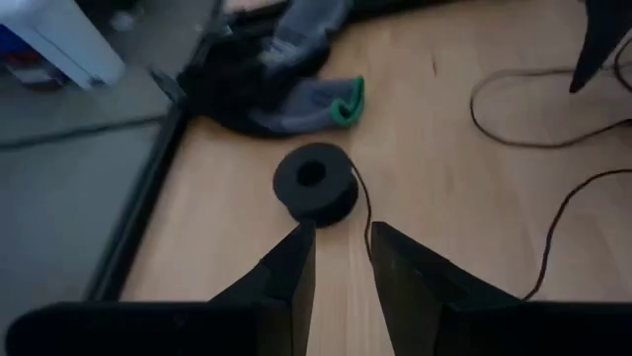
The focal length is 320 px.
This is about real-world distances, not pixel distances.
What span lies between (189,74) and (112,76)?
2.36m

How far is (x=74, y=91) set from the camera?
233.2 cm

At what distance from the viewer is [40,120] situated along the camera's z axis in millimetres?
2247

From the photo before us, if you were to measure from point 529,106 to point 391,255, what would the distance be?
27.3cm

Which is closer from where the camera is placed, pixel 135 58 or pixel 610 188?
pixel 610 188

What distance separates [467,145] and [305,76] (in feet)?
0.62

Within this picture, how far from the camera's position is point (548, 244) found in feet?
0.72

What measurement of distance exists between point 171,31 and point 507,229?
2758 millimetres

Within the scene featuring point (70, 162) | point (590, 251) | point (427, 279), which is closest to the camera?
point (427, 279)

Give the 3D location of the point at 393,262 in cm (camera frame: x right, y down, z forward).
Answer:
(2.0, 2.1, 8.4)

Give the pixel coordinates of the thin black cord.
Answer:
(559, 213)

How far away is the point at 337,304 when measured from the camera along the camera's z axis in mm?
241

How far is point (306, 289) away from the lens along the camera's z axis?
7.4 centimetres

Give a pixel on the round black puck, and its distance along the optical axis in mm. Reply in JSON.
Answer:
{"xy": [316, 183], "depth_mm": 268}

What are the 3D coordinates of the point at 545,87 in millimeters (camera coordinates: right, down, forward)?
(206, -84, 287)

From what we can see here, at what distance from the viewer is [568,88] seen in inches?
11.02

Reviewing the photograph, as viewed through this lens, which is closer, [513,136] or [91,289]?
[513,136]

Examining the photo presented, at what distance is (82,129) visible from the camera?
2023 mm

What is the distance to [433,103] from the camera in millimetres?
315
